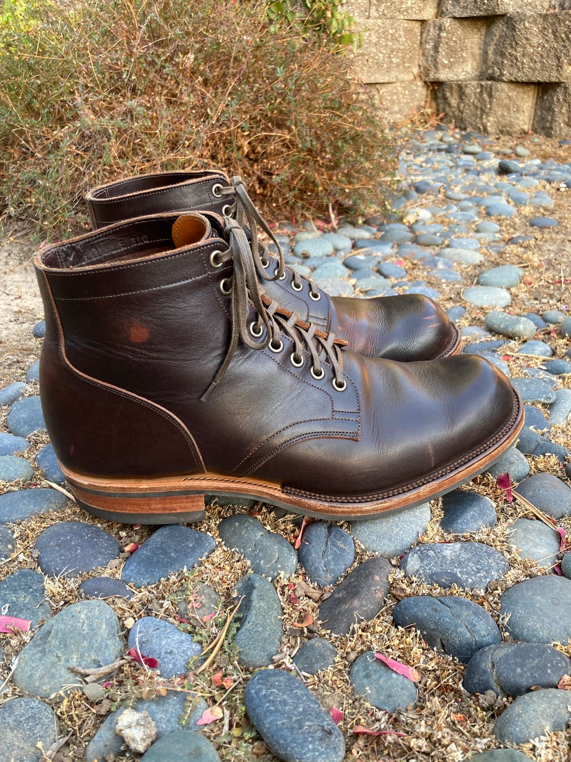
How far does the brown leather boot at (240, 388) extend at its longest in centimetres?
30 cm
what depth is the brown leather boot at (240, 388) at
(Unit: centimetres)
57 cm
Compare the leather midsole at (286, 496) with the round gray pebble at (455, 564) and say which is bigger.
the leather midsole
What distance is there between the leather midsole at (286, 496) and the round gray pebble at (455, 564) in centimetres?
12 cm
